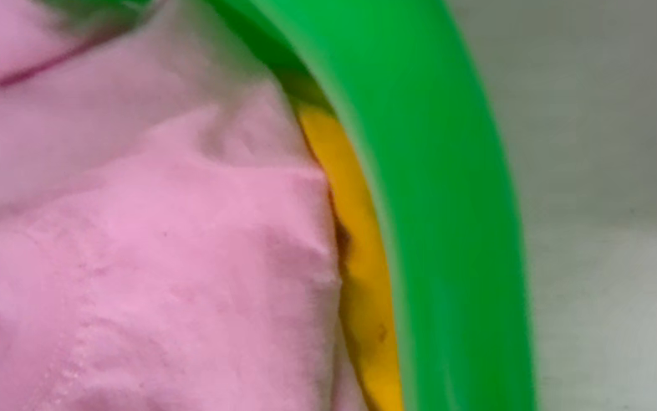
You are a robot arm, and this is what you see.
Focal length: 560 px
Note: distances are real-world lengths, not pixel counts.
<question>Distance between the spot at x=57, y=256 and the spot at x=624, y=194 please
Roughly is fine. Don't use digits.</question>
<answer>One hundred thirty-one millimetres.</answer>
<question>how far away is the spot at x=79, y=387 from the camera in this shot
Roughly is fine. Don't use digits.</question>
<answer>One hundred forty-three millimetres.</answer>
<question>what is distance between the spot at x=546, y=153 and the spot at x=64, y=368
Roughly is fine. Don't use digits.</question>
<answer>One hundred twenty-two millimetres.</answer>
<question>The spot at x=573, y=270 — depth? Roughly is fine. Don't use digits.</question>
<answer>One hundred forty-four millimetres.</answer>
